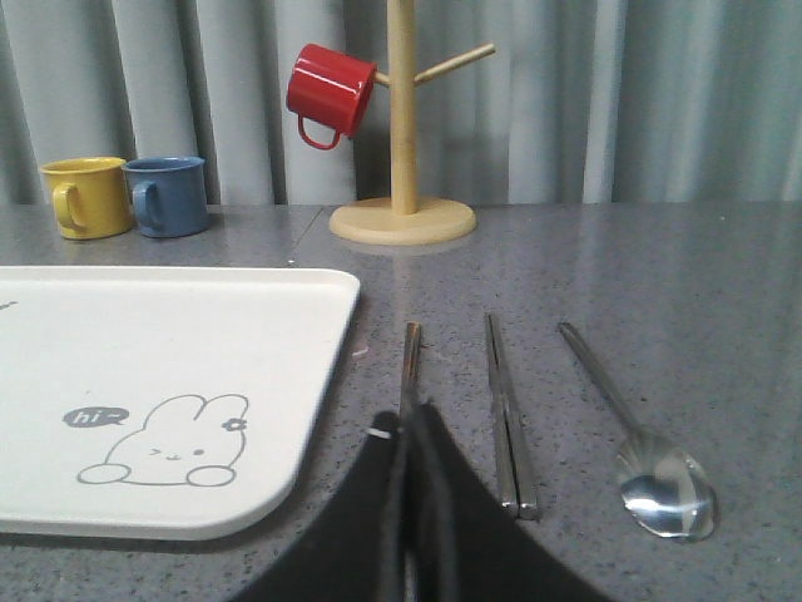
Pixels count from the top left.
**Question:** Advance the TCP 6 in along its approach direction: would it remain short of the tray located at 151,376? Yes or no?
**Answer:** Yes.

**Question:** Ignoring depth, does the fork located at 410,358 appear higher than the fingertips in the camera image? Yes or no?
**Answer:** Yes.

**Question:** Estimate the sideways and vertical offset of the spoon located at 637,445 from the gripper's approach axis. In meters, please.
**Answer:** It's 0.104 m to the right and 0.094 m down in the gripper's frame.

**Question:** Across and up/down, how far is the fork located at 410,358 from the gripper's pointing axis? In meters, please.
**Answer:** To center the fork located at 410,358 on the tool axis, the gripper moves 0.003 m to the right and 0.094 m down.

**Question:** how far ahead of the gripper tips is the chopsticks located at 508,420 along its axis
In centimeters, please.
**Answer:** Roughly 15.8 cm ahead of the tips.

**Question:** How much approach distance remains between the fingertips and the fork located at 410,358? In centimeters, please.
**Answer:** Around 22.3 cm forward.

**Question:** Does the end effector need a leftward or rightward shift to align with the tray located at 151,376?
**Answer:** Left.

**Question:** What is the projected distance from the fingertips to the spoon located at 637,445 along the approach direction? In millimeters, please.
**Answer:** About 139 mm.

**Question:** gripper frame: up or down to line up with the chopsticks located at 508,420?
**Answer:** Go down.

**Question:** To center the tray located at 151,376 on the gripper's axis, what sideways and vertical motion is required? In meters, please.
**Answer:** The in-plane displacement from the gripper axis to the tray located at 151,376 amounts to 0.141 m to the left and 0.097 m down.

